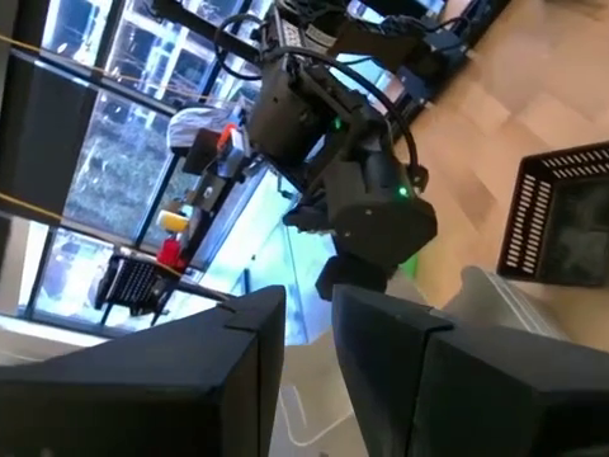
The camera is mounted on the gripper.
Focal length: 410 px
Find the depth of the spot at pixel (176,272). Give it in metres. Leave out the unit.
2.013
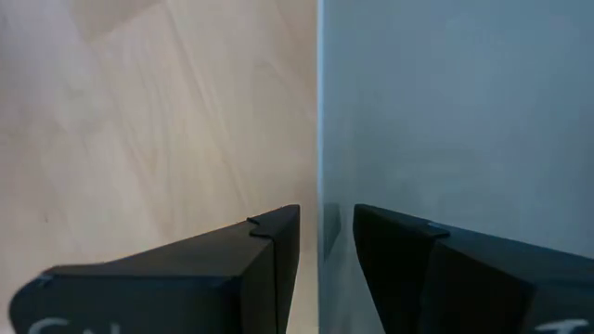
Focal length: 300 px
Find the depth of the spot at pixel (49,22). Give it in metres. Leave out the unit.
0.146
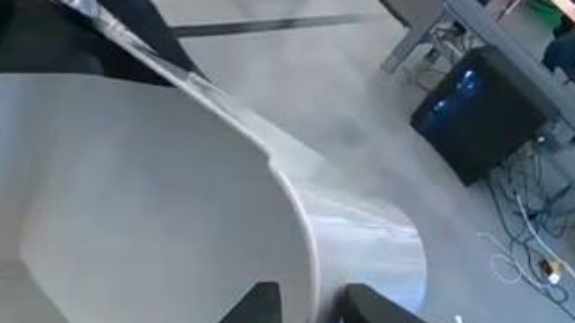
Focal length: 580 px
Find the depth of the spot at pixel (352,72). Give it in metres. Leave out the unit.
2.863
